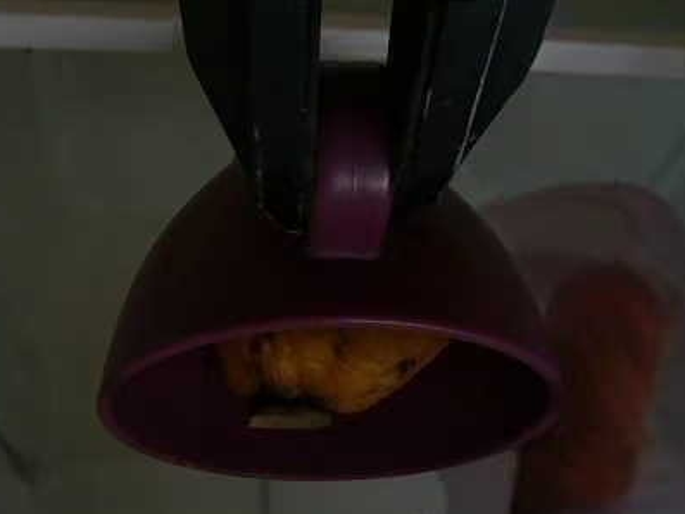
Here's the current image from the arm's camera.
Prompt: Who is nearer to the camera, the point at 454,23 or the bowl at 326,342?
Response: point at 454,23

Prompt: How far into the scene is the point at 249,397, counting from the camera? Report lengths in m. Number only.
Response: 0.161

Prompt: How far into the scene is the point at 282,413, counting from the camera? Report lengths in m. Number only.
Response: 0.160

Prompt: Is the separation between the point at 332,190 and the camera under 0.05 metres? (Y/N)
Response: N

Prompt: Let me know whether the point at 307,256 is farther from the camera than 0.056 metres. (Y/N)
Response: Y

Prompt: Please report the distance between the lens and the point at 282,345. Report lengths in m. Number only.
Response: 0.142

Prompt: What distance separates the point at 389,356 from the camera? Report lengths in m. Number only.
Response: 0.145

